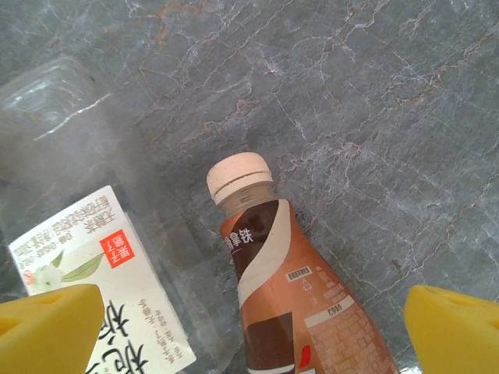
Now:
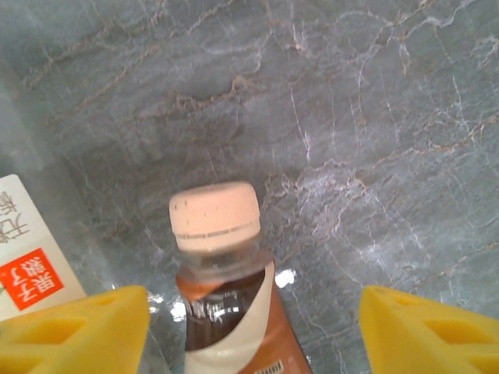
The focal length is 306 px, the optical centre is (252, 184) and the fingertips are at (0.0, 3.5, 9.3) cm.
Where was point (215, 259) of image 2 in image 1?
[240, 199]
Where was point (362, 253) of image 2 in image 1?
[381, 201]
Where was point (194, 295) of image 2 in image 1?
[230, 229]
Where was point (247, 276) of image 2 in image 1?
[264, 203]
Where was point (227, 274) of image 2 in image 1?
[249, 204]
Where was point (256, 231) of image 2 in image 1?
[267, 178]
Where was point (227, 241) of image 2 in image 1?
[244, 184]
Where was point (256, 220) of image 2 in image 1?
[265, 171]
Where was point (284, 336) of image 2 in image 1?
[309, 252]
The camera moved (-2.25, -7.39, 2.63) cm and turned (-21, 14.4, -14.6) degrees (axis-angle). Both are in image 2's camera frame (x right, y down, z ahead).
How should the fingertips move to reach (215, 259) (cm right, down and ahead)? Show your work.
Match in image 1: (240, 199)
Lens distortion: small
With the camera's turn undone = (240, 199) rotated by (21, -14.4, 14.6) degrees = (169, 68)
Shift in y = 68 - 259 = -191 px
Pixels from centre = 68 - 184 = -116 px
Depth = (focal length × move down - pixels from centre × move ahead) / shift = (306 × (-7.39) - (-116) × 2.63) / (-191) = (-2261.34 - (-305.08)) / (-191) = -1956.26 / (-191) = 10.2 cm
Right of the camera = (x - centre x) × depth / focal length = (215 - 252) × 10.2 / 306 = -1.2 cm
Down from the camera = (y - centre y) × depth / focal length = (259 - 184) × 10.2 / 306 = 2.5 cm
From the fingertips = (right, down, depth) - fingertips = (-1.2, 2.5, 10.2) - (0.0, 3.5, 9.3) = (-1.2, -1.0, 0.9) cm
Between the fingers? maybe
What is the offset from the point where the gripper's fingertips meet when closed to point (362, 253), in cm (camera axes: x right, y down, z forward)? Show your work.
Match in image 1: (381, 201)
Lens distortion: small
With the camera's turn undone = (381, 201) rotated by (21, -14.4, 14.6) degrees = (306, 111)
Shift in y = 111 - 253 = -142 px
Pixels from centre = 111 - 184 = -73 px
Depth = (focal length × move down - pixels from centre × move ahead) / shift = (306 × (-7.39) - (-73) × 2.63) / (-142) = (-2261.34 - (-191.99)) / (-142) = -2069.35 / (-142) = 14.6 cm
Right of the camera = (x - centre x) × depth / focal length = (362 - 252) × 14.6 / 306 = 5.2 cm
Down from the camera = (y - centre y) × depth / focal length = (253 - 184) × 14.6 / 306 = 3.3 cm
From the fingertips = (right, down, depth) - fingertips = (5.2, 3.3, 14.6) - (0.0, 3.5, 9.3) = (5.2, -0.2, 5.3) cm
Between the fingers? no
